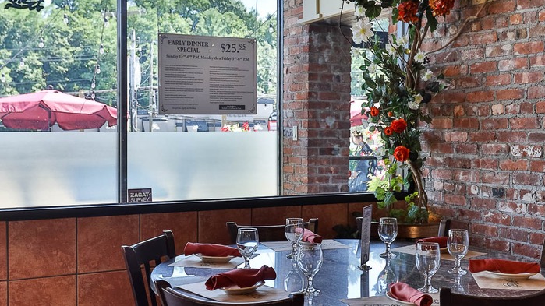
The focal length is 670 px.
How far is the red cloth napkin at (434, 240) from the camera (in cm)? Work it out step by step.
Edge pixels: (416, 242), (447, 242)
True span ~ 12.8 cm
Span in the image = 447 - 416 = 31 px
Distance = focal length * true span / span in the image = 670 * 12.8 / 31 = 276.6 cm
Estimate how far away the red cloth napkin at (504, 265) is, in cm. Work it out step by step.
Edge pixels: (468, 265), (540, 266)
True span ~ 24.9 cm
Span in the image = sqrt((540 - 468)**2 + (266 - 265)**2) = 72 px
Distance = focal length * true span / span in the image = 670 * 24.9 / 72 = 231.7 cm
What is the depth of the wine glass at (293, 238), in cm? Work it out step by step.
Edge pixels: (294, 217), (293, 259)
True span ~ 15.7 cm
Span in the image = sqrt((294 - 293)**2 + (259 - 217)**2) = 42 px
Distance = focal length * true span / span in the image = 670 * 15.7 / 42 = 250.5 cm
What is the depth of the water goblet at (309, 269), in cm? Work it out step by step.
Edge pixels: (311, 243), (307, 295)
True span ~ 15.9 cm
Span in the image = sqrt((311 - 307)**2 + (295 - 243)**2) = 52 px
Distance = focal length * true span / span in the image = 670 * 15.9 / 52 = 204.9 cm
